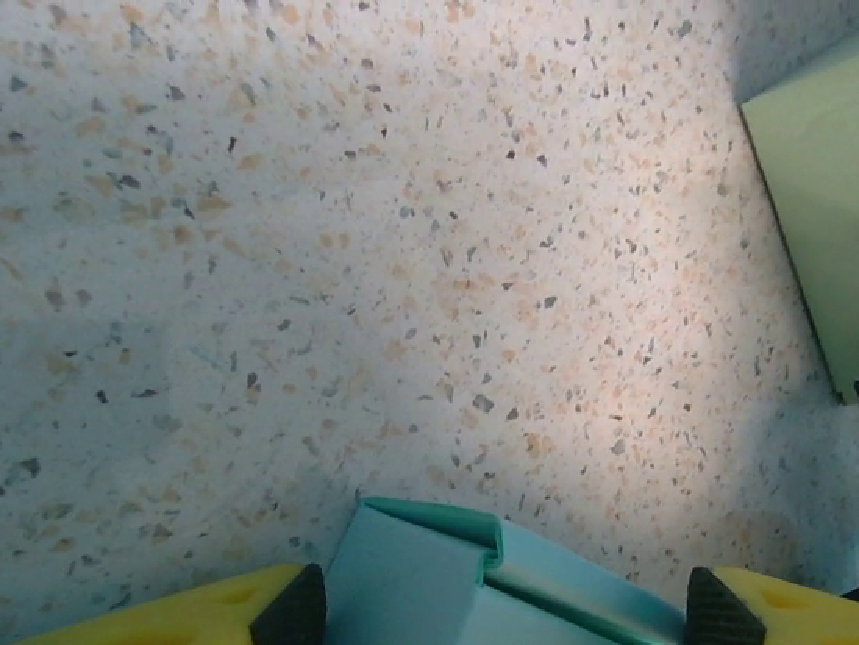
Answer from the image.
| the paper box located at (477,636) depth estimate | 7.3 centimeters. |
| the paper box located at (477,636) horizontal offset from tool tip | Left 0.4 centimeters. |
